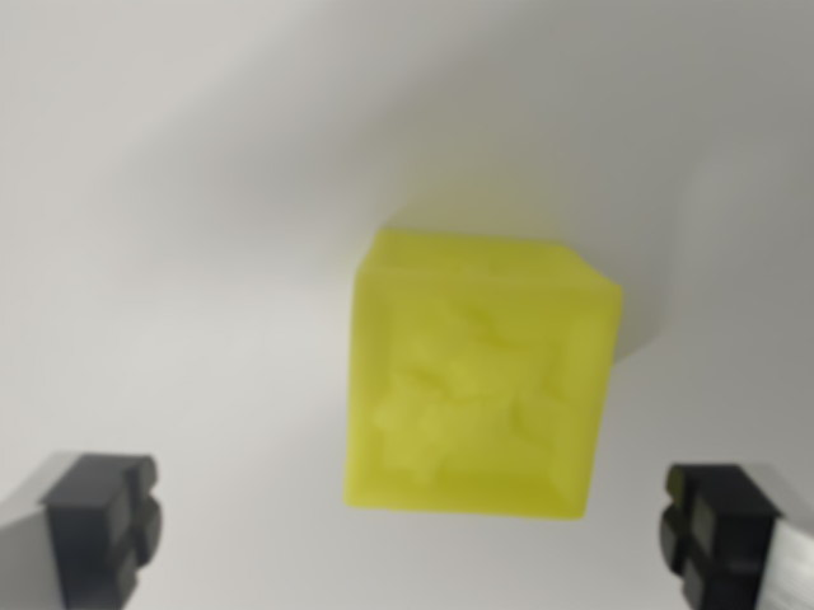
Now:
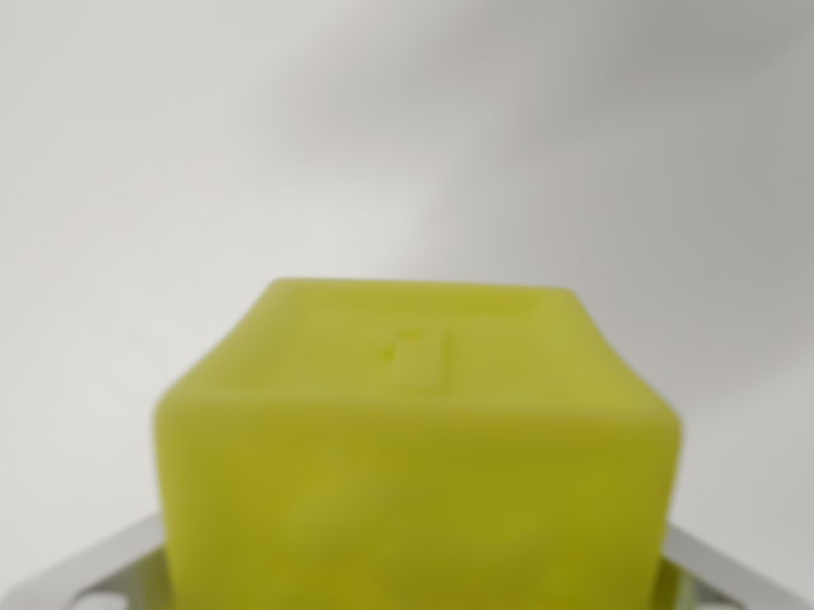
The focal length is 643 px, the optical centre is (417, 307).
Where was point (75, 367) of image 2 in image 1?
out of view
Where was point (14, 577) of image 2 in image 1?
out of view
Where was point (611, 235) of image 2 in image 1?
[761, 336]
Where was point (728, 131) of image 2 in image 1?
out of view
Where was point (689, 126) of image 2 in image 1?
out of view
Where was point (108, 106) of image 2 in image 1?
out of view
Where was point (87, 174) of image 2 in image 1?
out of view
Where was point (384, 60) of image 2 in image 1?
[420, 38]
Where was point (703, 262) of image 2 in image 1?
out of view
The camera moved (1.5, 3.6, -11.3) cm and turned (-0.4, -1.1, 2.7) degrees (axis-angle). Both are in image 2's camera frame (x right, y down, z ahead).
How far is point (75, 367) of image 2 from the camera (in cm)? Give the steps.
Same point in image 1: out of view, so can't triangulate
Depth by eye ≈ 32.5 cm
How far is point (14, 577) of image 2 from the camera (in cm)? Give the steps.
Same point in image 1: out of view, so can't triangulate
Depth by eye ≈ 36.3 cm
